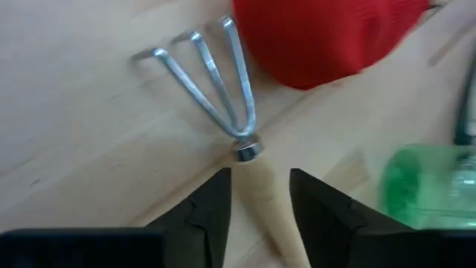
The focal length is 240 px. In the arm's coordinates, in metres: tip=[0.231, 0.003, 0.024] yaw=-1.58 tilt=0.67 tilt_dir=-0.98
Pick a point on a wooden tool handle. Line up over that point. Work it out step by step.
Wooden tool handle: pixel (251, 172)
Going straight down, the gripper lands at: (230, 171)
Gap right in the picture ≈ 0.014 m
Gap up in the picture ≈ -0.002 m
Picture right, in the arm's axes = (cos(yaw), sin(yaw)) = (cos(-1.58), sin(-1.58)) = (-0.009, -1.000)
Picture up, in the arm's axes = (-sin(yaw), cos(yaw)) = (1.000, -0.009)
Move = gap right * picture right + gap up * picture up = 0.014 * (-0.009, -1.000) + (-0.002) * (1.000, -0.009) = (-0.002, -0.014) m
New position = tip + move = (0.231, 0.003) + (-0.002, -0.014) = (0.229, -0.011) m
Distance to move = sqrt((-0.002)^2 + (-0.014)^2) = 0.014 m
Lined up before moving (within 0.02 m)? 0.014 < 0.02, so yes
